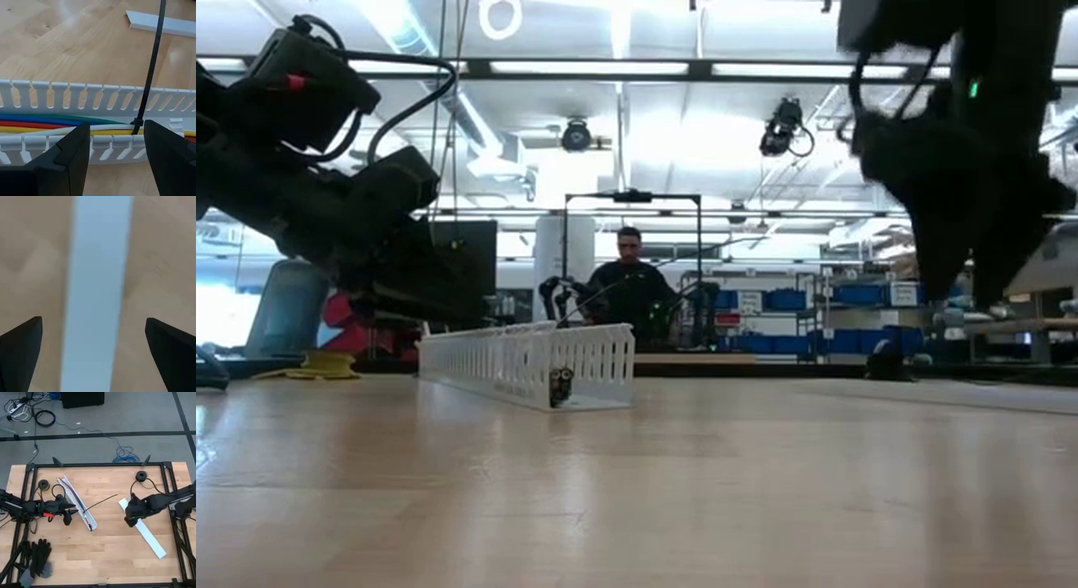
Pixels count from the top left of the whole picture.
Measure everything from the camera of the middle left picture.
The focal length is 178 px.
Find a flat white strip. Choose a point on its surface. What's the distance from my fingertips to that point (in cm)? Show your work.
Where the fingertips would meet: pixel (92, 324), depth: about 10.9 cm
Flat white strip: pixel (97, 278), depth: about 17.3 cm
Forward = object depth - fingertip depth = 17.3 - 10.9 = 6.4 cm
Right of the fingertips: about 1.1 cm
Down from the fingertips: about -3.5 cm
Straight-line distance = sqrt(forward^2 + right^2 + down^2) = sqrt(6.4^2 + 1.1^2 + (-3.5)^2) = 7.4 cm
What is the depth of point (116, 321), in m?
0.178
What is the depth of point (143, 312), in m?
0.178
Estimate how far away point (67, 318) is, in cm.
18.0
